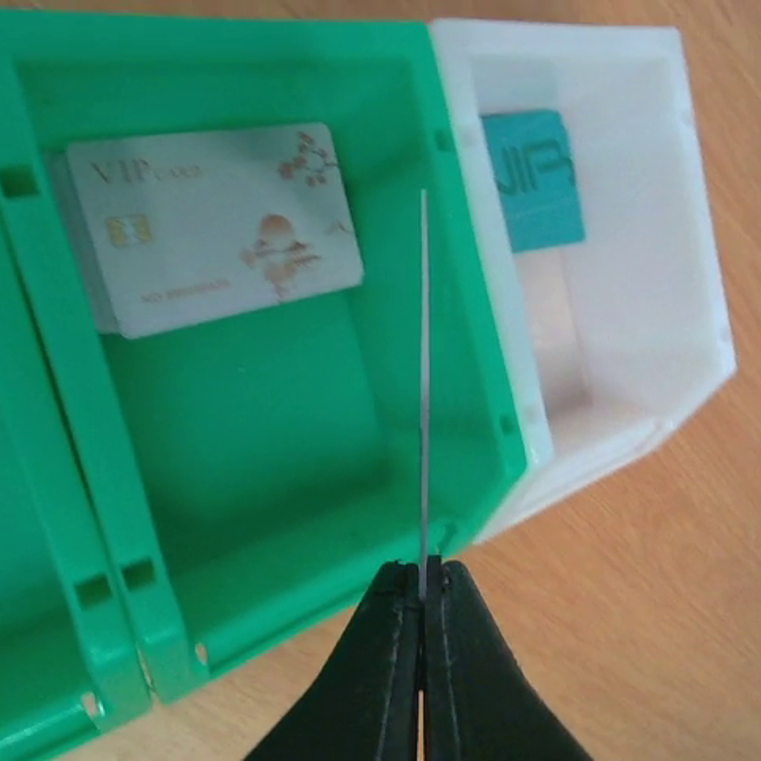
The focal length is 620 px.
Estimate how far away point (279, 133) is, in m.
0.210
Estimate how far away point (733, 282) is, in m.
0.394
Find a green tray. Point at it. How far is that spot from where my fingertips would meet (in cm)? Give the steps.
Where the fingertips would meet: pixel (422, 595), depth ~ 9.5 cm
Green tray: pixel (249, 444), depth ~ 23.1 cm
Ahead = object depth - fingertip depth = 23.1 - 9.5 = 13.6 cm
Right of the fingertips ~ -6.3 cm
Down from the fingertips ~ -0.8 cm
Total distance = sqrt(ahead**2 + right**2 + down**2) = sqrt(13.6**2 + (-6.3)**2 + (-0.8)**2) = 15.0 cm
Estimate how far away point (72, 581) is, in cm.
13.3
